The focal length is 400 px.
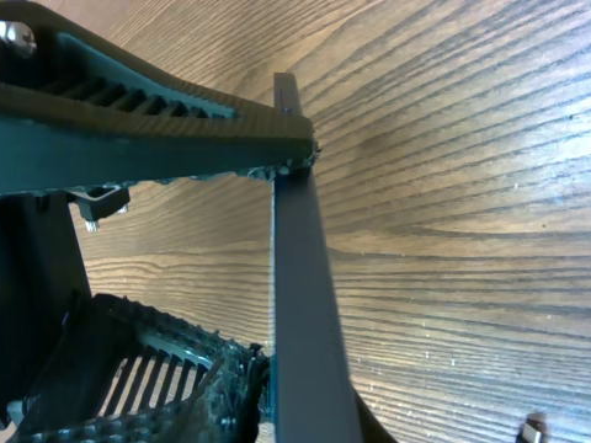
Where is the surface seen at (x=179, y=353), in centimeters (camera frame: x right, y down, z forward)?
(-3.9, 4.4, 13.2)

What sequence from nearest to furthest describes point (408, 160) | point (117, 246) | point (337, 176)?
point (408, 160) < point (337, 176) < point (117, 246)

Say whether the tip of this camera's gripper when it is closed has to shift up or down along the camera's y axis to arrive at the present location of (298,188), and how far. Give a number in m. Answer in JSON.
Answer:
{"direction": "up", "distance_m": 0.040}

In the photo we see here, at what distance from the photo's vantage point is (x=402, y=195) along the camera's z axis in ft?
0.69

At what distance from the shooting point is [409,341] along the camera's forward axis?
0.687ft

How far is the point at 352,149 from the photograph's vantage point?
8.94 inches

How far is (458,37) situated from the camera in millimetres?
187

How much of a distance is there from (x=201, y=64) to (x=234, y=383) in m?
0.29

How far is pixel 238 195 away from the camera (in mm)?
291

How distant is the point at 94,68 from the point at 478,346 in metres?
0.19

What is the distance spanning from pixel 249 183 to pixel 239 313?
0.10 meters

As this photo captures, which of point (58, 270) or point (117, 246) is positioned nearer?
point (58, 270)

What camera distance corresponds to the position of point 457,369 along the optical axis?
0.19 m

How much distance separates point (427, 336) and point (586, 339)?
0.215 feet

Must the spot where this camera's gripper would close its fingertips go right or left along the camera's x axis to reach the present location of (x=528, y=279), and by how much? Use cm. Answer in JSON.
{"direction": "right", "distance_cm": 10.3}

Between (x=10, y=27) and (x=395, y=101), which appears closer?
(x=10, y=27)

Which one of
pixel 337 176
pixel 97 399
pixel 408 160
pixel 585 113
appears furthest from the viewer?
pixel 337 176

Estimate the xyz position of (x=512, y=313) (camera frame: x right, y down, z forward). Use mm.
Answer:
(95, 40, 177)

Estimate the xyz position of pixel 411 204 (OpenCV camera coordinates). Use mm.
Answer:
(59, -9, 206)

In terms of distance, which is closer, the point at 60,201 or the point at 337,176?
the point at 60,201

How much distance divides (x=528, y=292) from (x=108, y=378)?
0.17 metres

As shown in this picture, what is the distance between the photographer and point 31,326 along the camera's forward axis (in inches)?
4.65

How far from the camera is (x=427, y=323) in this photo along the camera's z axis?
20.3 cm

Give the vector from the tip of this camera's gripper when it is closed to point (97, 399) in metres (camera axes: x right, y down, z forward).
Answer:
(-0.056, 0.019, 0.023)

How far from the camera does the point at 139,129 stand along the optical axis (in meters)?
0.06

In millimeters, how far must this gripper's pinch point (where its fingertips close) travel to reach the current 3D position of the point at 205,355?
44
